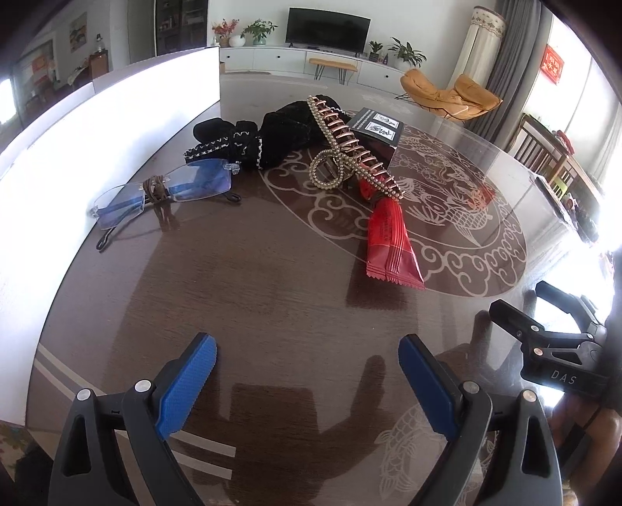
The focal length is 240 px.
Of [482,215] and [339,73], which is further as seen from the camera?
[339,73]

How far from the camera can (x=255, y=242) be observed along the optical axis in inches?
6.19

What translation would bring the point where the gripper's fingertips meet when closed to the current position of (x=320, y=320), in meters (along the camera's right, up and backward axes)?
(0.009, 0.006, -0.004)

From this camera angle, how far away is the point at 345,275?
152 millimetres

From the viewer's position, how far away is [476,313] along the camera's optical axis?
14.8 cm

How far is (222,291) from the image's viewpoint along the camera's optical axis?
0.136 meters

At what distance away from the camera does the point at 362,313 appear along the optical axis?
0.139 metres

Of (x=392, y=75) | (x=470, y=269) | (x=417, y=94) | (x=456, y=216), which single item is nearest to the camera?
(x=470, y=269)

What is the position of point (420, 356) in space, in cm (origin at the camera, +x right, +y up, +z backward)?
(4.9, -3.6, -8.8)

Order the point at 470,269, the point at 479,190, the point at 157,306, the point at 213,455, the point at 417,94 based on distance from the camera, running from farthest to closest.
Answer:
the point at 417,94 → the point at 479,190 → the point at 470,269 → the point at 157,306 → the point at 213,455

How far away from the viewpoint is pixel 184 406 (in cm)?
7.3

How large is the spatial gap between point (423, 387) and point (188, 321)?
0.123 m

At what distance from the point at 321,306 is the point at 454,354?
0.097 metres

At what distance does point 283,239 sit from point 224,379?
0.317ft

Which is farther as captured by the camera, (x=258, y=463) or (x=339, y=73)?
(x=339, y=73)

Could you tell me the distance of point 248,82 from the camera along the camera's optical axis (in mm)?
381

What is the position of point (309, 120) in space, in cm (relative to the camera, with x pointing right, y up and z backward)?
(0.5, 15.3, -21.2)

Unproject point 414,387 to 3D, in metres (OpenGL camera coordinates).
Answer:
(0.049, -0.052, -0.090)

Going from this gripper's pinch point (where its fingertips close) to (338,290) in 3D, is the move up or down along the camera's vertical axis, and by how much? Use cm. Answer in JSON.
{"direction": "up", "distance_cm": 2.2}

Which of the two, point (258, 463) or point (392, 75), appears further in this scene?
point (392, 75)

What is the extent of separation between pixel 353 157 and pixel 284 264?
93mm

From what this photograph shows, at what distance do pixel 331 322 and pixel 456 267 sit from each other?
120 mm

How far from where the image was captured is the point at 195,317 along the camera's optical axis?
125 millimetres

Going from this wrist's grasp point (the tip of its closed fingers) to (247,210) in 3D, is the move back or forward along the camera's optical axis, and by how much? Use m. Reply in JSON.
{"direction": "forward", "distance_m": 0.042}

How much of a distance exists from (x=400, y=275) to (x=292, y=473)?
12.6cm

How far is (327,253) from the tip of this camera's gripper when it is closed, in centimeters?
5.6

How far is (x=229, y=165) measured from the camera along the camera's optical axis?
0.167 m
